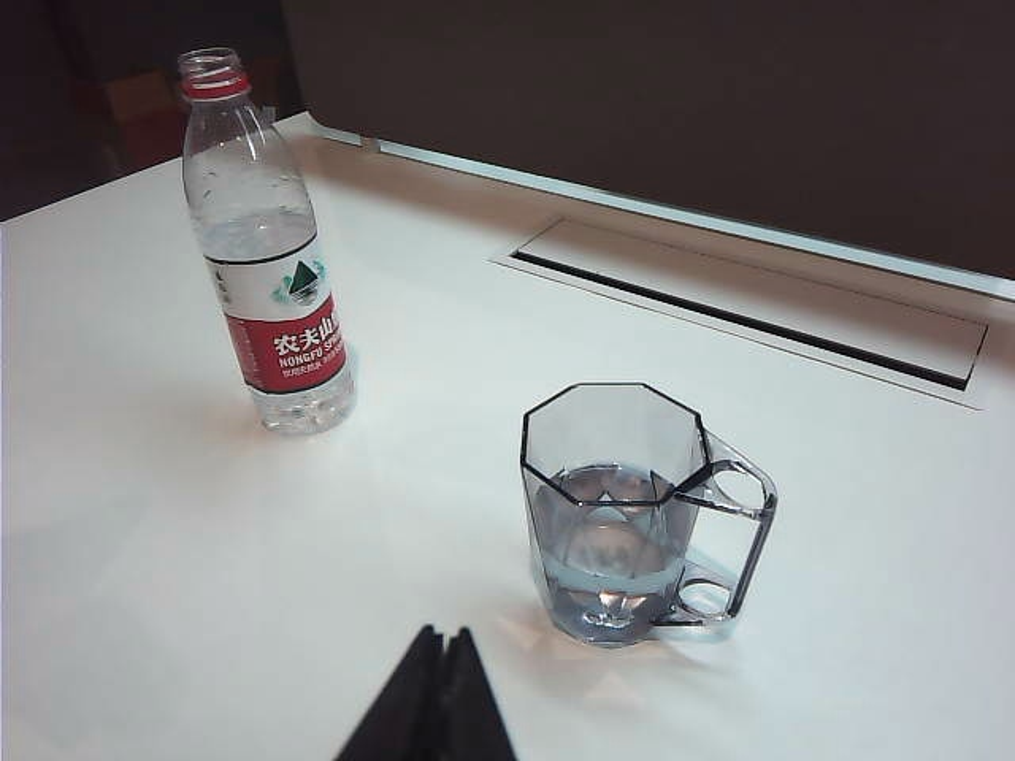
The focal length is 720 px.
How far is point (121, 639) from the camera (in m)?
0.354
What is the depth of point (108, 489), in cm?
43.7
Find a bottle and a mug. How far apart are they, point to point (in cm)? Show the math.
Bottle: pixel (251, 213), depth ≈ 38.7 cm
Mug: pixel (622, 463), depth ≈ 35.3 cm
Difference across the image ≈ 23.3 cm
Depth difference = 38.7 - 35.3 = 3.4 cm
Distance = √(difference across the image² + depth difference²) = √(23.3² + 3.4²) = 23.5 cm
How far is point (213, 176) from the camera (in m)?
0.376
